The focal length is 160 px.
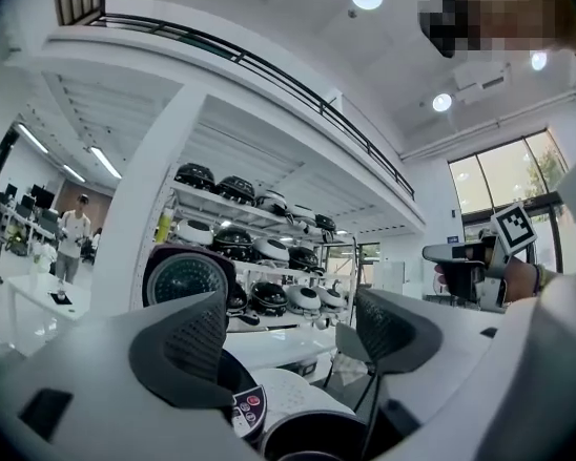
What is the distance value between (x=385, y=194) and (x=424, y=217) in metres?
2.352

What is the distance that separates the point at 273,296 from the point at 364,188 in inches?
74.46

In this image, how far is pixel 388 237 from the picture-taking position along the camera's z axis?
4656mm

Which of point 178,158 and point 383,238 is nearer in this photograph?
point 178,158

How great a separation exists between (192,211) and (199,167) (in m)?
0.613

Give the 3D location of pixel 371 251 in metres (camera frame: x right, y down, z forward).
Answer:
(2.962, 0.784, 5.281)

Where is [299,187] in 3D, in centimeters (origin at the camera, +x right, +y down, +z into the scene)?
(20.8, -81.9, 294.3)

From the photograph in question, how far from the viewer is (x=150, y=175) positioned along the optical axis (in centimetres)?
75.0

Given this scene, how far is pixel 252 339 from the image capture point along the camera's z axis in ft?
4.956

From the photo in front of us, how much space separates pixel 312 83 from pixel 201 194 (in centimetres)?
436.0

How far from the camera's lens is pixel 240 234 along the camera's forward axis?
47.25 inches

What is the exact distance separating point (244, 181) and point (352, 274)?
157.5 centimetres

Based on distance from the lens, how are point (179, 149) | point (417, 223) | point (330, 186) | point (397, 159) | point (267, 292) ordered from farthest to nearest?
point (397, 159) > point (417, 223) > point (330, 186) > point (267, 292) > point (179, 149)

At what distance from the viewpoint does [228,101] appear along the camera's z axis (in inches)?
41.20

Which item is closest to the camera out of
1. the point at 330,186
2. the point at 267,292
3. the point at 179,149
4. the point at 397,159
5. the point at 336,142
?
the point at 179,149

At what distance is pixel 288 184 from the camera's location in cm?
249.5

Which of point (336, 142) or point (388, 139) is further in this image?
point (388, 139)

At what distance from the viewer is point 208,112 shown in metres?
1.154

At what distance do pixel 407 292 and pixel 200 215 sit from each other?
4.857m

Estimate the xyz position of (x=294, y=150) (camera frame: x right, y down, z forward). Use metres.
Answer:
(0.072, -0.869, 1.604)

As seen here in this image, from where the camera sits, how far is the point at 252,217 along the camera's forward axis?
152.4 cm

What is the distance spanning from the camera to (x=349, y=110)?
2.931m

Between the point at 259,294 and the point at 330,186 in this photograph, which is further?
the point at 330,186
